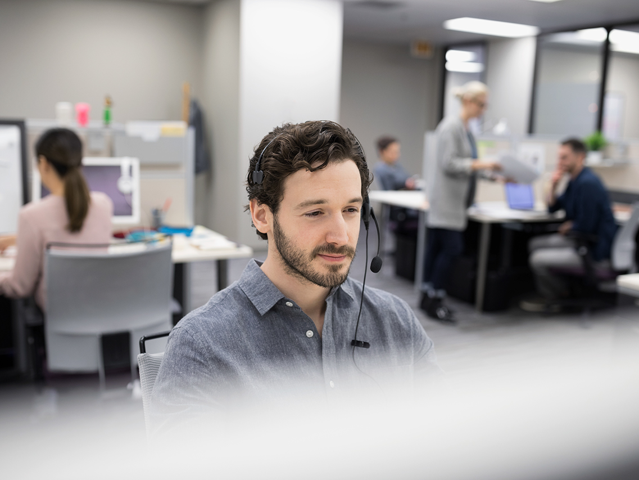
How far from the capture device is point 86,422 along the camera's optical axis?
2.27m

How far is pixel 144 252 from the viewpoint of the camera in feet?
6.58

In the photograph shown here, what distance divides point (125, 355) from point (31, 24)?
4459 millimetres

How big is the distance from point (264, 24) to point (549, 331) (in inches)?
136

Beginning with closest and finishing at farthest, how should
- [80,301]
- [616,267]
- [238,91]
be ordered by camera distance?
1. [80,301]
2. [616,267]
3. [238,91]

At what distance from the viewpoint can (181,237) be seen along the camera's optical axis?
2985 mm

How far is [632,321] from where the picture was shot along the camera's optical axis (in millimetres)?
2298

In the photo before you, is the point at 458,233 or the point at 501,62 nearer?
the point at 458,233

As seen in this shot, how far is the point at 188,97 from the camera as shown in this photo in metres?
5.79

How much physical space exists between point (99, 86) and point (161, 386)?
18.1ft

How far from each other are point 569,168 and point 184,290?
258 centimetres

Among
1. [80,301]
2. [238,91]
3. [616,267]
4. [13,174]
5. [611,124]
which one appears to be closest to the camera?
[80,301]

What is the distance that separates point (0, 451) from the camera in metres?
2.14

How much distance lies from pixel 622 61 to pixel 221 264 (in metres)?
6.58

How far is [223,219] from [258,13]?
1941 mm

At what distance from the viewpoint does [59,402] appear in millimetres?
2499

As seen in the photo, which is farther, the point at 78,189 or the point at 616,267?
the point at 616,267

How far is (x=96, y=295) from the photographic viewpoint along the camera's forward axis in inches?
78.7

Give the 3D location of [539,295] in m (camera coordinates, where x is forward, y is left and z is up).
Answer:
(4.43, -1.64, -0.42)

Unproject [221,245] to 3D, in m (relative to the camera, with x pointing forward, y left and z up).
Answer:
(2.80, 0.46, -0.02)

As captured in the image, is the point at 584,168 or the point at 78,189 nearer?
the point at 78,189

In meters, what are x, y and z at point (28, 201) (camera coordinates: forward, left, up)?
(2.74, 1.35, 0.18)

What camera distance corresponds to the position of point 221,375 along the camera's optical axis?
0.86m
